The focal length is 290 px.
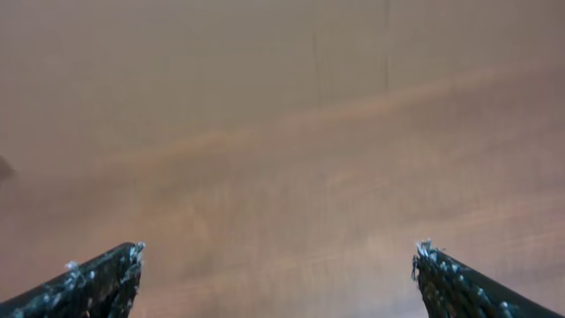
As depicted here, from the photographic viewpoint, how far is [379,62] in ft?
1.943

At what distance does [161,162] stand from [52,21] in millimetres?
296

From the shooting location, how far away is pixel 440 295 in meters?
0.084

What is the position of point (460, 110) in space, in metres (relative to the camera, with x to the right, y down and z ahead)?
(0.299, -0.082, 0.482)

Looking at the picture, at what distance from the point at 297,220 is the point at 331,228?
0.042 meters

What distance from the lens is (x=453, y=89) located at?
55.6 centimetres

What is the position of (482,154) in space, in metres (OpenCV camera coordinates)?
(0.264, -0.007, 0.377)

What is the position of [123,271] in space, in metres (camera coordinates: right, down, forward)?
(-0.049, 0.034, 0.087)

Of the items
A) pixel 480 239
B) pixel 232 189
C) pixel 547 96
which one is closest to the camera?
pixel 480 239

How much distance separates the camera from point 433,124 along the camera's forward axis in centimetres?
46.1

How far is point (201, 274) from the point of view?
0.993 feet

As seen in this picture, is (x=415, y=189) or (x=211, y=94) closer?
(x=415, y=189)

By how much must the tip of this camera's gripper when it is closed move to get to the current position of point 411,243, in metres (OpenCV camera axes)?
(0.129, 0.050, 0.188)

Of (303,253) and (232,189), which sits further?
(232,189)

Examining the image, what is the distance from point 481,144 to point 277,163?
0.958ft

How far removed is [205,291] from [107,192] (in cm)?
31.0

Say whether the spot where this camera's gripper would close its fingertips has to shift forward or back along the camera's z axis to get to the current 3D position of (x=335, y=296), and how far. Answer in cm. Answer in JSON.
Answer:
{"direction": "forward", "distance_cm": 15.8}

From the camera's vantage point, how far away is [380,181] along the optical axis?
0.372 meters

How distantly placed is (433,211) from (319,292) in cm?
15.6

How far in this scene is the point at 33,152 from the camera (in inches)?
23.31

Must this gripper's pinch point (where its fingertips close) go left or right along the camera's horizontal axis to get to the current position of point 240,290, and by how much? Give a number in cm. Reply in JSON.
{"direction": "left", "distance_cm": 4.1}

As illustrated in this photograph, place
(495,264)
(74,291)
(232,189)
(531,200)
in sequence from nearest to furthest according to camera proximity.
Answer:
1. (74,291)
2. (495,264)
3. (531,200)
4. (232,189)

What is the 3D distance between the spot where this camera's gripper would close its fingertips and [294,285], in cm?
19.5

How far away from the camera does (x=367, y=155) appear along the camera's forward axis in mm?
429

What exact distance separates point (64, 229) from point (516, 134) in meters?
0.663

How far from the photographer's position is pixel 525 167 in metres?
0.341

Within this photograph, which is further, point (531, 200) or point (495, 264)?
point (531, 200)
